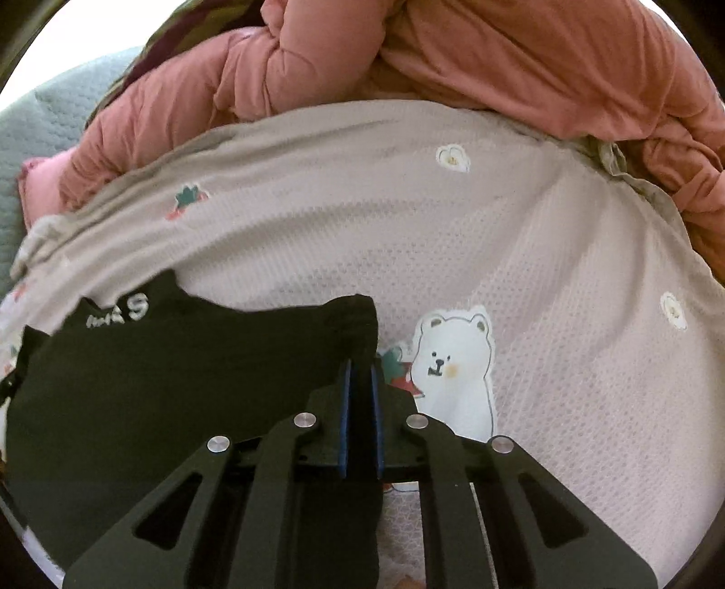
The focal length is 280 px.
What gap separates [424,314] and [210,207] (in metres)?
0.220

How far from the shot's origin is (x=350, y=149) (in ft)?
0.836

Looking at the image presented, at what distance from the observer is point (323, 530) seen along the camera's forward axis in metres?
0.074

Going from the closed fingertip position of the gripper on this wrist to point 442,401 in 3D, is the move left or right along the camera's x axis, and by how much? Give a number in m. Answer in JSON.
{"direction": "right", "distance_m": 0.035}

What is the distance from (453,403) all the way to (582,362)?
0.248ft

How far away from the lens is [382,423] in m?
0.077

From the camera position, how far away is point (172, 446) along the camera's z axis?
0.310 feet

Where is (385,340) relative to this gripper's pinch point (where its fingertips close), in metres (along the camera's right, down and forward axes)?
(0.011, -0.015, 0.007)

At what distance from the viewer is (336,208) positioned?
19.5 centimetres

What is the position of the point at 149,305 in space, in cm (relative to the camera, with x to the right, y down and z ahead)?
(-15.0, 0.6, 15.6)

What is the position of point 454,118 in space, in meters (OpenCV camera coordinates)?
(0.108, -0.207, 0.258)

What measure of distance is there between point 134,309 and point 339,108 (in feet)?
0.971

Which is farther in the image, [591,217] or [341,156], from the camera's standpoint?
[341,156]

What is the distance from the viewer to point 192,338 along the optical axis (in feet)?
0.440

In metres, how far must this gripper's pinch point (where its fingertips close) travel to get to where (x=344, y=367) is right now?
0.027

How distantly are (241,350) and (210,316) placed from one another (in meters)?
0.037

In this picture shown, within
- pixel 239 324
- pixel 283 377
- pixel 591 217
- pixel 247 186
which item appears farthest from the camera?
pixel 247 186

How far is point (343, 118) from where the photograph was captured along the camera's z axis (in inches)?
10.69

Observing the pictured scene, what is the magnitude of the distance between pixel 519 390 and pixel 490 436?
2.6cm

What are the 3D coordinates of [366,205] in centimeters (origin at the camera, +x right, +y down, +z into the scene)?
(0.4, -6.8, 19.6)

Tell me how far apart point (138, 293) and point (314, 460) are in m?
0.192

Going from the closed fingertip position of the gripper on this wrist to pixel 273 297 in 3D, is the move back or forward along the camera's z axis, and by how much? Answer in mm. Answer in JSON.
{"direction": "forward", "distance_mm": 31}

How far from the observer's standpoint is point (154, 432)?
0.098 m

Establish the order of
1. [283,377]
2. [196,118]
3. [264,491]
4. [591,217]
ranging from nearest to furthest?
[264,491], [283,377], [591,217], [196,118]

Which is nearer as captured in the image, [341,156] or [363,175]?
[363,175]

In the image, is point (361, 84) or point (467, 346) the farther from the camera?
point (361, 84)

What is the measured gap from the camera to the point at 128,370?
0.120 meters
